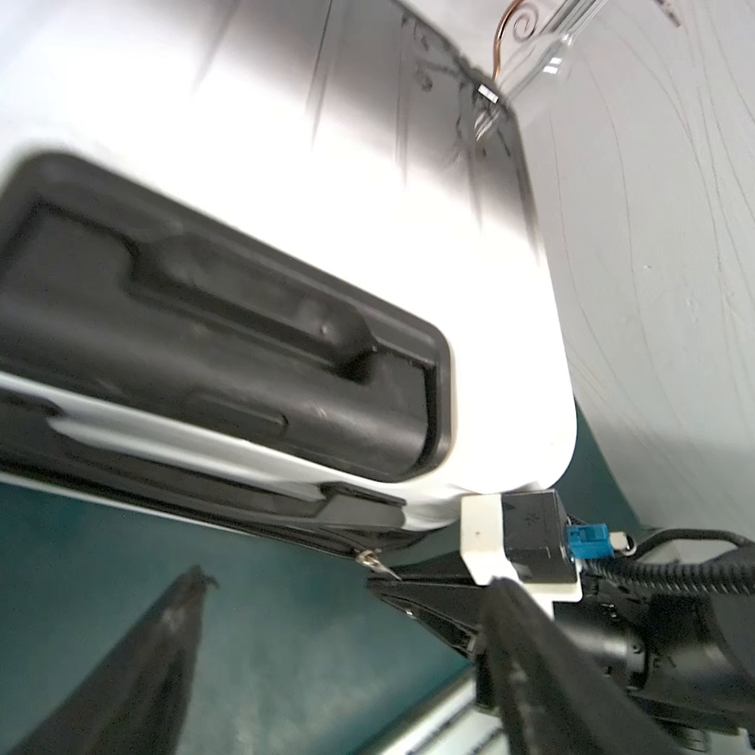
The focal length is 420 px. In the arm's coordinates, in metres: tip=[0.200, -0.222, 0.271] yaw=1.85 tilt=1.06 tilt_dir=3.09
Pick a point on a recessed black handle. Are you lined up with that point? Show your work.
Recessed black handle: pixel (204, 328)
Spot straight below the gripper: (283, 611)
Error right in the image ~ -0.036 m
Error up in the image ~ 0.083 m
Image right, in the arm's axes = (cos(yaw), sin(yaw)) = (cos(1.85), sin(1.85)) = (-0.276, 0.961)
Image up, in the arm's axes = (-sin(yaw), cos(yaw)) = (-0.961, -0.276)
Move = error right * image right + error up * image up = -0.036 * (-0.276, 0.961) + 0.083 * (-0.961, -0.276) = (-0.070, -0.058) m
Target = tip + move = (0.200, -0.222) + (-0.070, -0.058) = (0.130, -0.280) m
Distance to move = sqrt((-0.070)**2 + (-0.058)**2) = 0.091 m
Lined up (within 0.02 m)? 0.091 >= 0.02, so no
